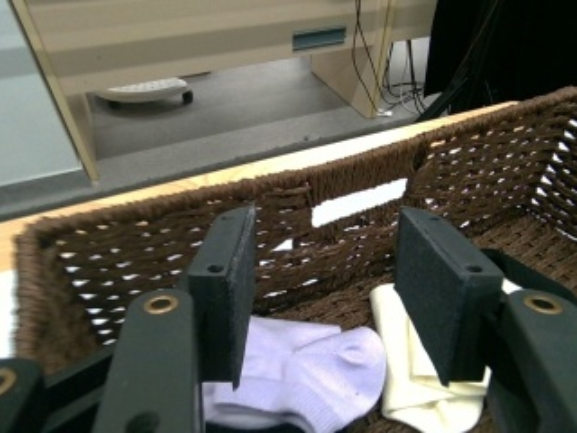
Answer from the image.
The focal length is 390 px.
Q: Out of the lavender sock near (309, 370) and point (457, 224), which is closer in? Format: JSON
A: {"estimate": "lavender sock near (309, 370)"}
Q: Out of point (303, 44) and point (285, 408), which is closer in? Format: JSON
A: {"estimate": "point (285, 408)"}
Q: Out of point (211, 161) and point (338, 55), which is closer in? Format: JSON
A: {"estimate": "point (211, 161)"}
